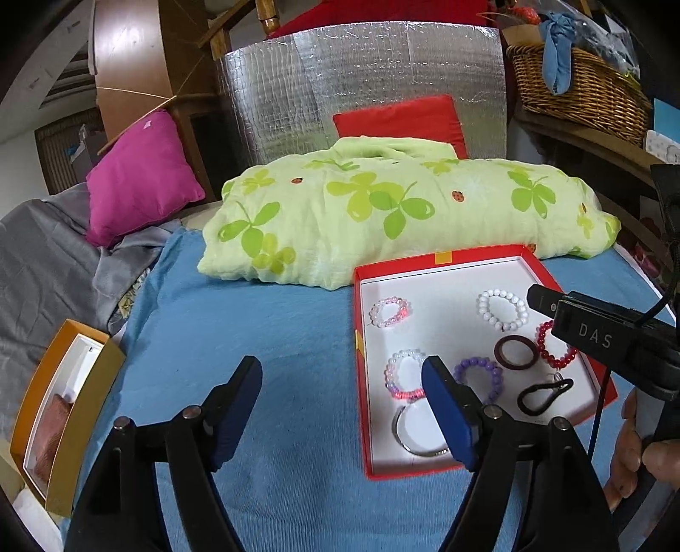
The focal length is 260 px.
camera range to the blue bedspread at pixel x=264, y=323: 0.353 m.
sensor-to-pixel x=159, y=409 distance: 0.257 m.
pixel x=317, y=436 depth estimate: 0.220 m.
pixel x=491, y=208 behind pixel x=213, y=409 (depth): 0.241 m.
